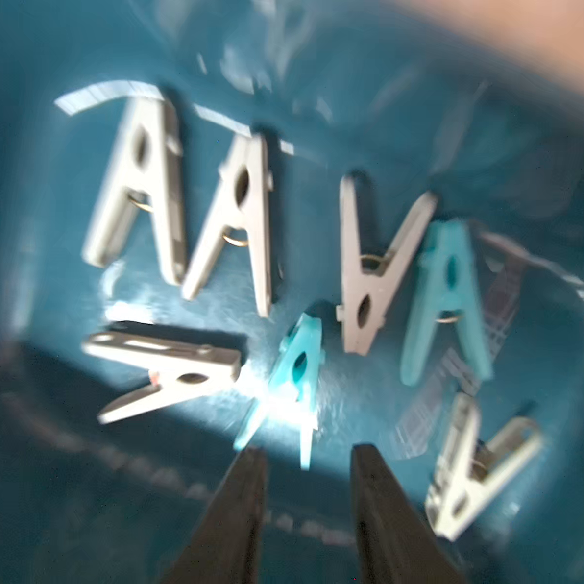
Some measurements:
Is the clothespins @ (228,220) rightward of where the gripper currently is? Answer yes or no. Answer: No.
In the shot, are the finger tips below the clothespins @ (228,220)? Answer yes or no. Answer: Yes.
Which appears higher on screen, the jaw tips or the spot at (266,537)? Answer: The jaw tips are higher in the photo.
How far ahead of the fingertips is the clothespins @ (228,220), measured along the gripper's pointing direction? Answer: Still 4.3 cm.
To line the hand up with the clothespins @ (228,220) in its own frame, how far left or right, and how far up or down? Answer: Move the gripper 2.5 cm to the left and 5.8 cm up.
